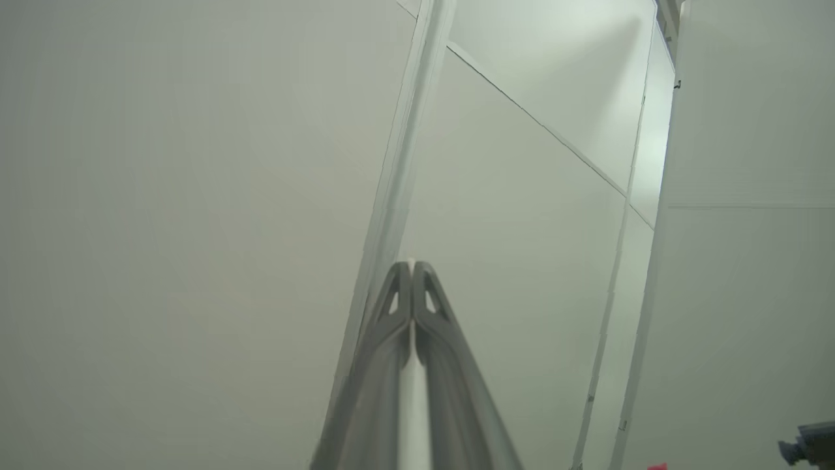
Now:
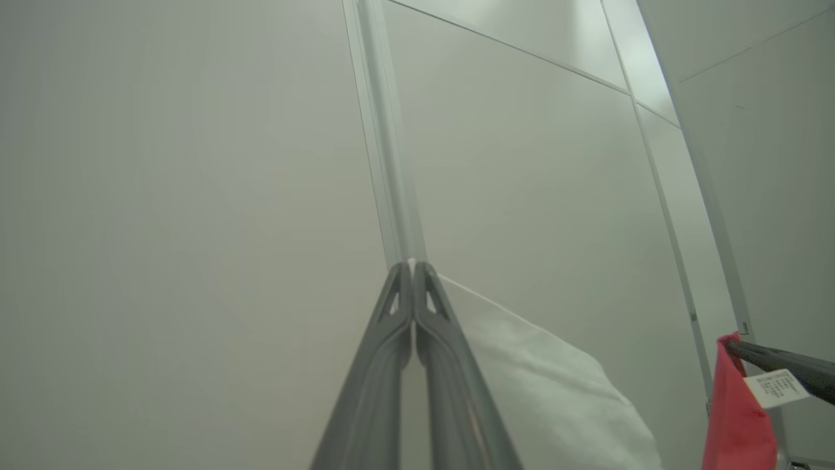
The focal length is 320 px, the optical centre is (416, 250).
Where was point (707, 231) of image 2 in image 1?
[633, 329]
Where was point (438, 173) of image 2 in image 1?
[428, 214]
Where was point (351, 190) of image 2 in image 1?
[353, 208]
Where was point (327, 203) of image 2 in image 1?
[330, 213]
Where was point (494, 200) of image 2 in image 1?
[465, 249]
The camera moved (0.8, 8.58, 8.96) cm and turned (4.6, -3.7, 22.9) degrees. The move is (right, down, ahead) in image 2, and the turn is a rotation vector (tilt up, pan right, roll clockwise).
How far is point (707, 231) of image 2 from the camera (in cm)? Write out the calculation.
In image 1: (633, 329)
Lens distortion: too large to triangulate
Depth by eye ≈ 90.6 cm
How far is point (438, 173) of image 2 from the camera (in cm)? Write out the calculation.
In image 1: (428, 214)
Lens distortion: small
Corrected for the turn = (428, 214) rotated by (-4.6, 3.7, -22.9) degrees = (438, 233)
Parallax in y = 233 - 173 = 60 px
Pixels from centre = 233 - 250 = -17 px
Depth = (focal length · move down - pixels from centre · move ahead) / parallax = (320 · 8.58 - (-17) · 8.96) / 60 = (2745.6 - (-152.32)) / 60 = 2897.92 / 60 = 48.3 cm
